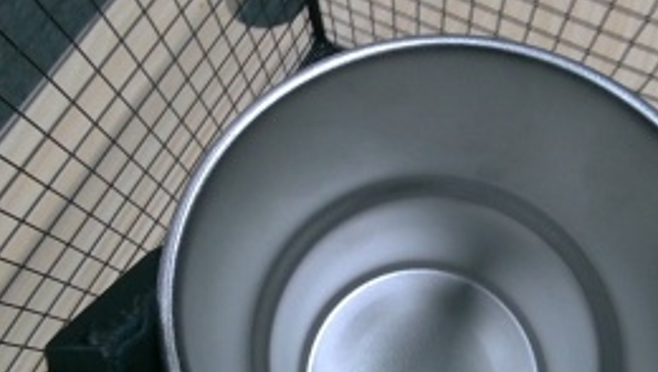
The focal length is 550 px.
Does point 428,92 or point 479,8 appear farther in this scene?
point 479,8

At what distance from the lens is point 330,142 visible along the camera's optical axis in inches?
3.39

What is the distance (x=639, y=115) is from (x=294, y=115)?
0.046m

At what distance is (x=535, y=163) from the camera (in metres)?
0.086

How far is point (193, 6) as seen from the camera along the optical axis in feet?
1.144

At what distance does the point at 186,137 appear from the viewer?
0.308m

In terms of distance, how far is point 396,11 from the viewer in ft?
1.059

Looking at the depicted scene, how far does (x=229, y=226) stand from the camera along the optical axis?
79mm

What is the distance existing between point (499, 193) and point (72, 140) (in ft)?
0.910

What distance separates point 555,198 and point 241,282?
5.2 centimetres

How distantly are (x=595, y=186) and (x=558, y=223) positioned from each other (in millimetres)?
12

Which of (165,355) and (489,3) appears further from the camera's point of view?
(489,3)

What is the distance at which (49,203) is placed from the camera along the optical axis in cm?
30.0

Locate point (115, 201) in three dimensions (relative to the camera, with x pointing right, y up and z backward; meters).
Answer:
(-0.109, -0.009, -0.297)

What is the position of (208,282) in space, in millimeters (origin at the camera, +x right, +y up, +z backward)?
(-16, -13, -75)

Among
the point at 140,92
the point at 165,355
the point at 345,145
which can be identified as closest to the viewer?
the point at 165,355

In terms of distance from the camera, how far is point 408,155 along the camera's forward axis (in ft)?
0.306

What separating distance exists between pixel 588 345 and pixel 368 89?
2.18 inches

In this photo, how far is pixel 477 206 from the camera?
0.324 ft

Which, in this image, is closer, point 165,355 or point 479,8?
point 165,355

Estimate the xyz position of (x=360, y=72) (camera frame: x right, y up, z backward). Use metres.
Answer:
(0.005, 0.016, -0.078)

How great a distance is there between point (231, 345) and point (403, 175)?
0.041m

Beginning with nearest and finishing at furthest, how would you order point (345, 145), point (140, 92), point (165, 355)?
point (165, 355) < point (345, 145) < point (140, 92)
